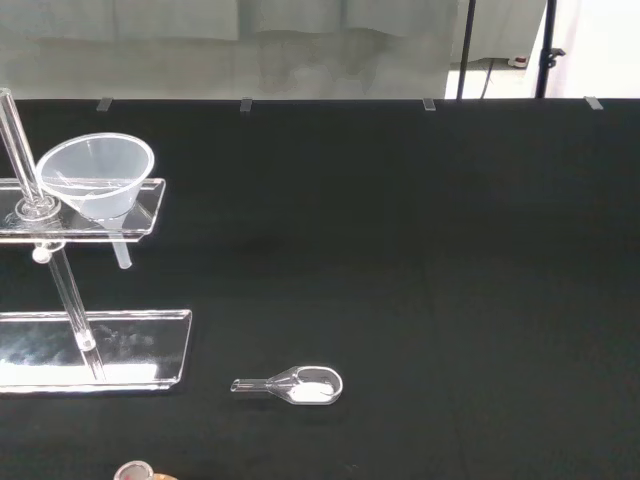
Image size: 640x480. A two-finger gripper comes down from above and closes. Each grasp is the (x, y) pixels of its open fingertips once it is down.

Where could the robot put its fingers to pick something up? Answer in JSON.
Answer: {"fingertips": [[305, 360], [307, 406]]}

